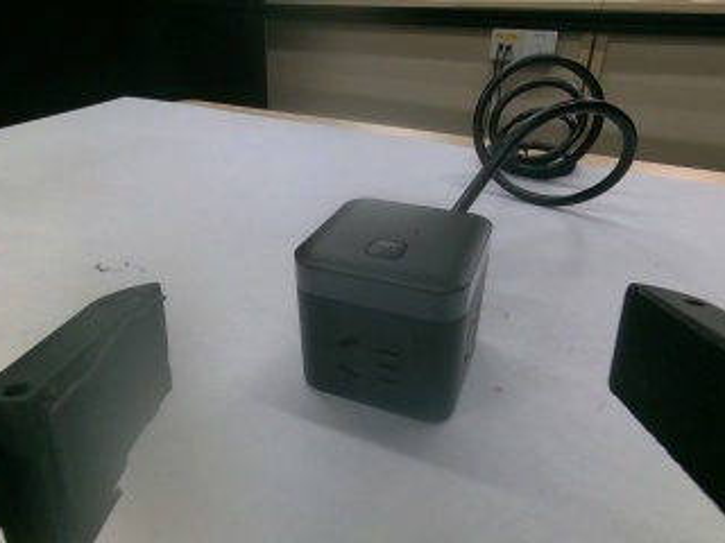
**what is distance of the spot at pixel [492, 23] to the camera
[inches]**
The camera is 52.7 in from the spot at pixel [492, 23].

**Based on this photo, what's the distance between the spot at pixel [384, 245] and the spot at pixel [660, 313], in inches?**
That's roughly 3.8 in.

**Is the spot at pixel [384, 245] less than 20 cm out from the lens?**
Yes.

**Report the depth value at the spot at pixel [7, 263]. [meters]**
Looks like 0.272 m.

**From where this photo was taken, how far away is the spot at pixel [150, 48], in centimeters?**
105.5 cm, roughly.

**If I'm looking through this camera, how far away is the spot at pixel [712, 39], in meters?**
Somewhere near 1.146 m.

